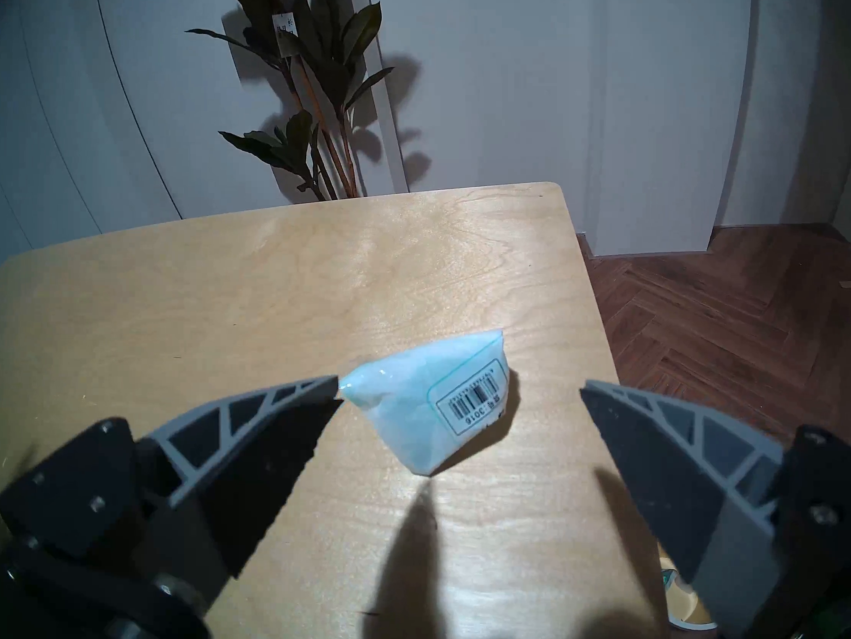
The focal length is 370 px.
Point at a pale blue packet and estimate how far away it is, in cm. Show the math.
Pixel: (432, 397)
Opposite edges: (378, 433), (501, 330)
Size in pixels = sqrt((501 - 378)^2 + (433 - 330)^2) = 160 px
Physical size: about 7.7 cm
Distance from the camera = focal length * physical size / size in pixels = 370 * 7.7 / 160 = 17.8 cm
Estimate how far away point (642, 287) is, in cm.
136.3
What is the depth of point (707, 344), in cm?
111.1
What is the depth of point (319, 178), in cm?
140.1
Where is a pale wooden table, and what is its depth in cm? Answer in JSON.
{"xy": [273, 281], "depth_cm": 33.6}
